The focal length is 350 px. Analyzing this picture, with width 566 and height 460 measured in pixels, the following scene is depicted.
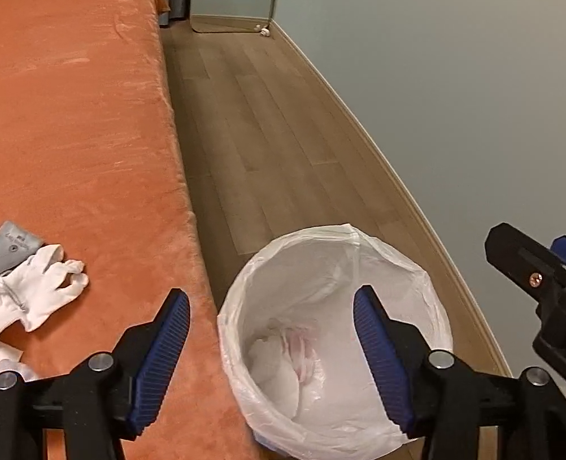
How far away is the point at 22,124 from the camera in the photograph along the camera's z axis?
1.397 ft

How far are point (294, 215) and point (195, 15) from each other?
4.648 feet

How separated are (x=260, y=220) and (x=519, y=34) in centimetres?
91.0

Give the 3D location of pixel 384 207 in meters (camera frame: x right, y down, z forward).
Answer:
(0.360, -0.075, 1.192)

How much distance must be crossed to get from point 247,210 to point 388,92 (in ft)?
2.145

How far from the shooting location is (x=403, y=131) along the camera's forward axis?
1120 millimetres

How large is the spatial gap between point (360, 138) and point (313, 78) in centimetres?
45.1

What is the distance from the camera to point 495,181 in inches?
32.43

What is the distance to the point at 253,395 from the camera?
264 millimetres

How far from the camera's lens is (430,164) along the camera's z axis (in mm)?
1041

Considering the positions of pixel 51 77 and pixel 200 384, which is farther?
pixel 51 77

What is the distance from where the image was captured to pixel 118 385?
76 millimetres

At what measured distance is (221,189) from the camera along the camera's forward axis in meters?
1.076

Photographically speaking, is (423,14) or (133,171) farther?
(423,14)

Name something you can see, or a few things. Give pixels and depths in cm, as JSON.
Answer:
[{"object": "pink-and-white wrapper", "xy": [303, 343], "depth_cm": 53.4}, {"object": "crumpled white tissue", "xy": [269, 366], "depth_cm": 49.7}, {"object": "grey pouch", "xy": [6, 250], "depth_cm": 31.2}, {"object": "orange bed", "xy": [14, 129], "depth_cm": 41.8}, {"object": "white-lined trash bin", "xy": [404, 276], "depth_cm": 40.3}]

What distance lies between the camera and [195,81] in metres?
1.394

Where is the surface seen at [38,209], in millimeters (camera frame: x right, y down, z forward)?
(-303, -19, 355)

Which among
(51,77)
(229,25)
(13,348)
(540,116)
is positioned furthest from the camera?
(229,25)
